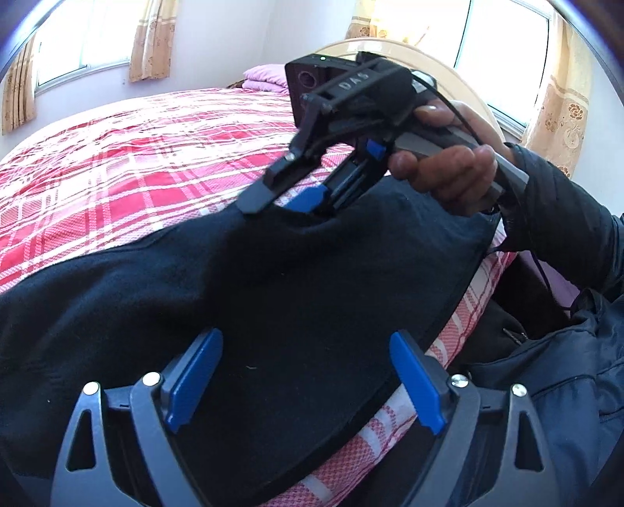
Where along the depth axis is the spot at (158, 331), counting from the camera? (Unit: mm)
92
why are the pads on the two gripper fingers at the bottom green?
They're blue, not green.
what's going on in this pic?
A person in a dark jacket is using a hand-held gripper on a piece of black fabric spread over a bed with a red and white plaid cover.
Estimate the depth separation of the point at (265, 78) relative to the spot at (122, 287). (Unit: mm)
999
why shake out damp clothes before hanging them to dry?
It helps get rid of wrinkles and lets them dry more evenly.
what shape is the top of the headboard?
It's curved, like a rounded arch.
Need to know the nearer one: the spot at (106, 312) or the spot at (484, 231).
spot at (106, 312)
Could you estimate how far the spot at (314, 151) is from the camera? (Unit: mm)
115
